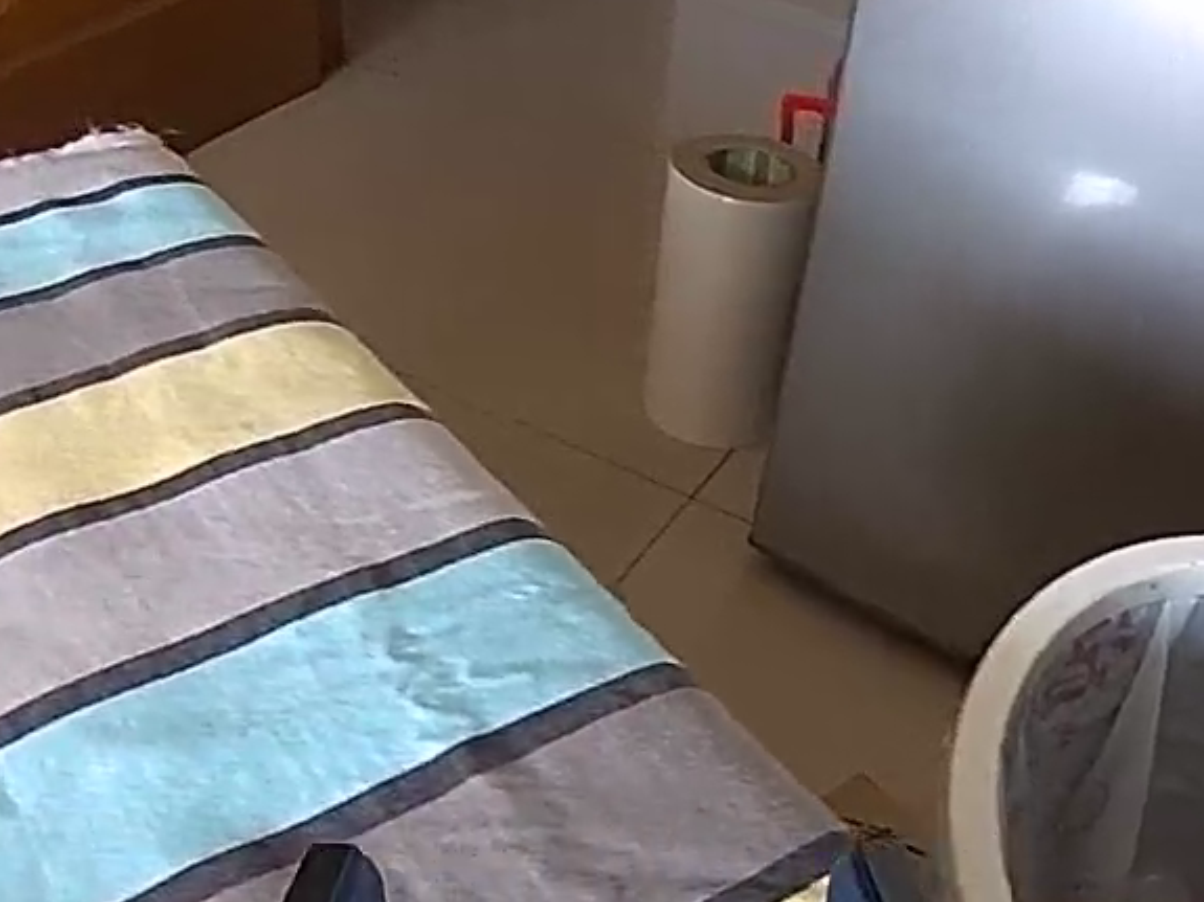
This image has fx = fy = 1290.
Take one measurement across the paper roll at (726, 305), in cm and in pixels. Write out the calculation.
Physical size ≈ 27.3 cm
Opposite edges: (710, 447), (747, 139)
Size in pixels = √((747 − 710)² + (447 − 139)²) = 310 px
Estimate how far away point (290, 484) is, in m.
0.291
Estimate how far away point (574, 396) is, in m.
1.192
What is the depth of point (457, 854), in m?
0.222
